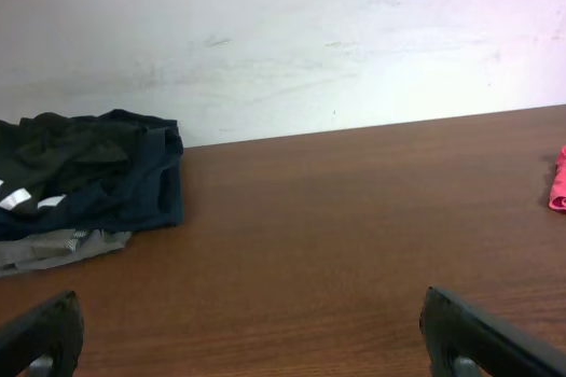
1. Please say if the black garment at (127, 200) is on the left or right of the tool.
left
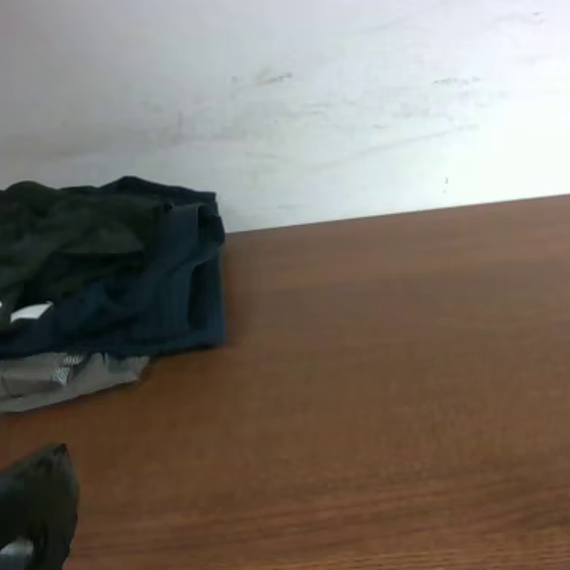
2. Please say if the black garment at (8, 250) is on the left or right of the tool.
left
